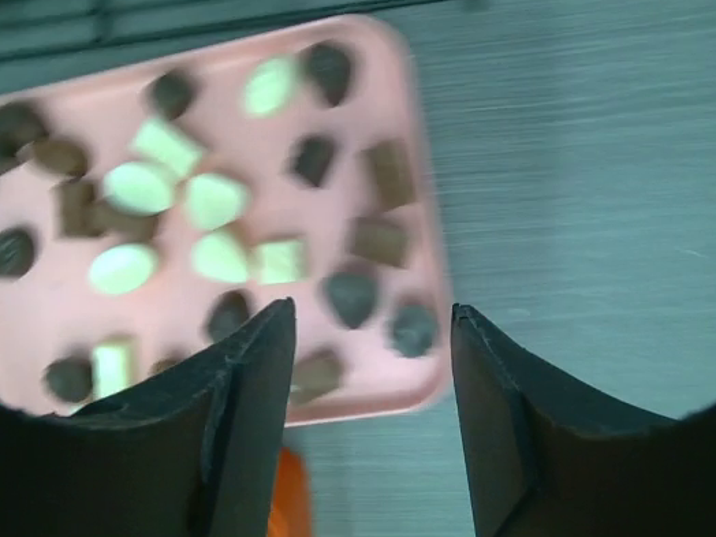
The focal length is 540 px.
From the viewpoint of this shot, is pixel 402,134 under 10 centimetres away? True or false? False.
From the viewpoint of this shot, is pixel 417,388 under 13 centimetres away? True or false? False.
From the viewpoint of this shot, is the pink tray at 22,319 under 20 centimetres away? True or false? False.
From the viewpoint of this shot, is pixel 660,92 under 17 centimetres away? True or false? False.
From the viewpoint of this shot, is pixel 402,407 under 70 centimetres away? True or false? True.
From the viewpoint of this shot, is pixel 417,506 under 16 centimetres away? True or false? False.
